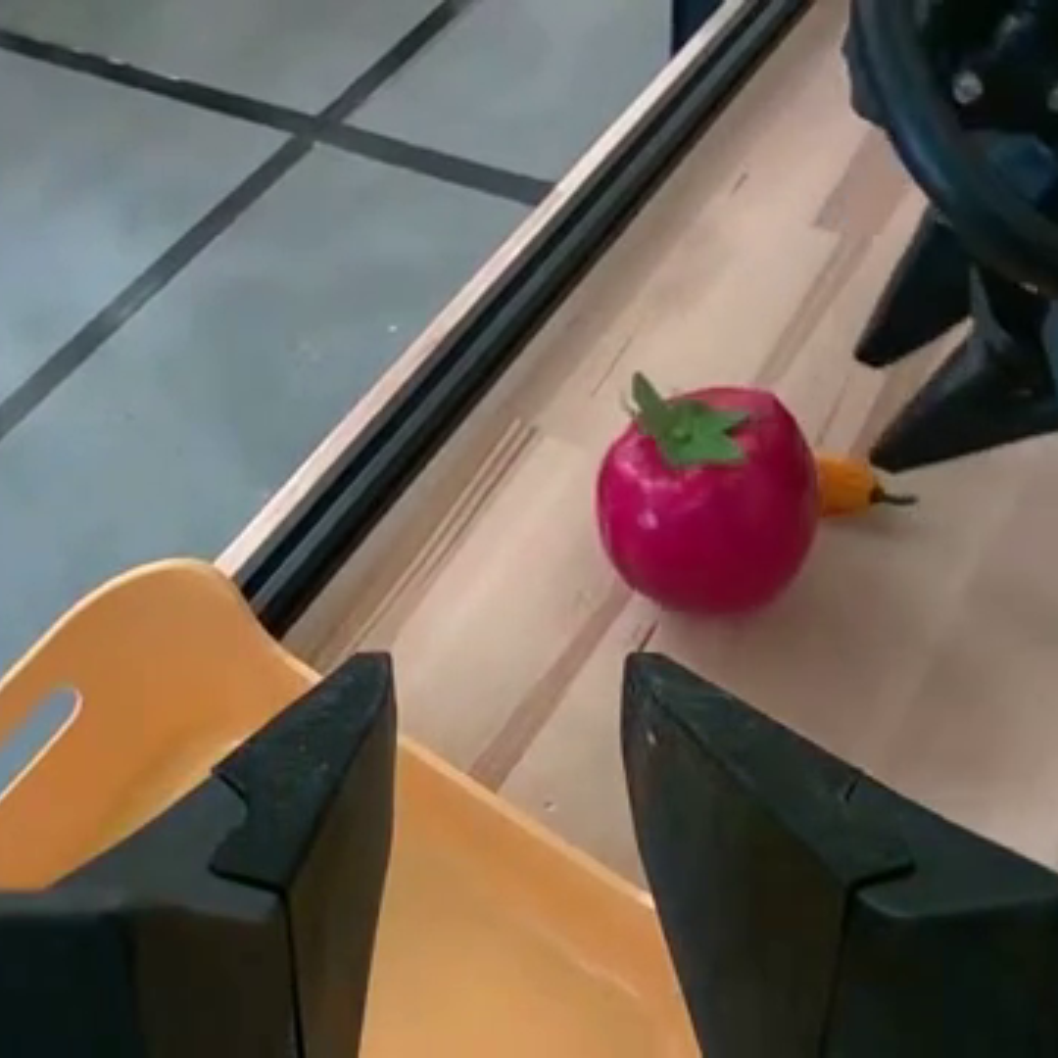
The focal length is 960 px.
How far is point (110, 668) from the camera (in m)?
0.268
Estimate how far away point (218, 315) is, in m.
1.827
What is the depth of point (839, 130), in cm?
42.5
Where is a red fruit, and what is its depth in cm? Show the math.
Position in the image: (709, 474)
Edge pixels: (597, 486), (816, 510)
Span in the image = √((816 − 597)² + (510 − 486)²) = 220 px
Physical span ≈ 6.2 cm
Distance from the camera = focal length × physical span / span in the image = 960 × 6.2 / 220 = 27.1 cm
